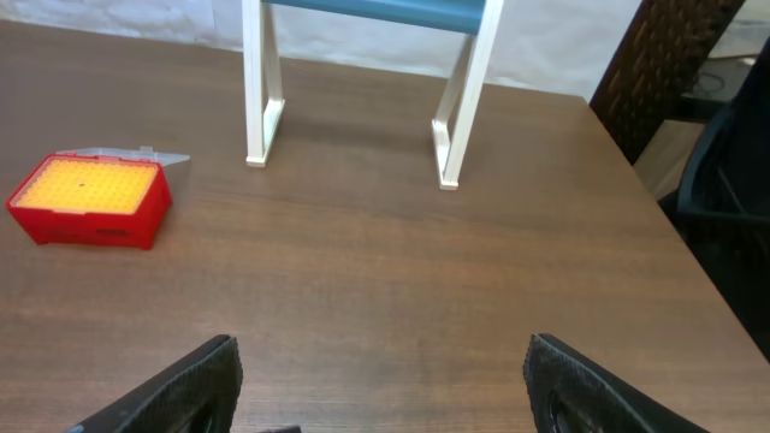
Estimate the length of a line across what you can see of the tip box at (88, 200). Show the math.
Physical span ≈ 10.3 cm
Endpoints: (86, 245), (91, 155)
Apparent span = sqrt((91 - 86)^2 + (245 - 155)^2) = 90 px
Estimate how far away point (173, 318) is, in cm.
39.6
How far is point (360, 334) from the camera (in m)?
0.415
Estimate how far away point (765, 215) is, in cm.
73.7
